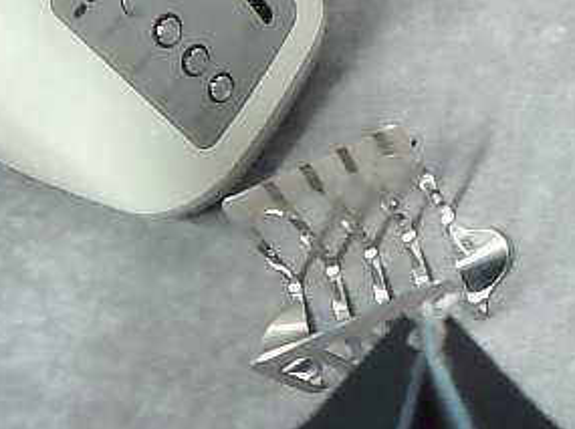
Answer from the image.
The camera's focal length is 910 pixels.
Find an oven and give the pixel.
not visible
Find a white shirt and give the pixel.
not in view
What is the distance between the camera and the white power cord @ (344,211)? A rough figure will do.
not in the image
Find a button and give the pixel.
(168,31)
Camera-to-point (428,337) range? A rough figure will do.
119 mm
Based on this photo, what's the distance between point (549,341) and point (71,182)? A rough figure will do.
233 mm
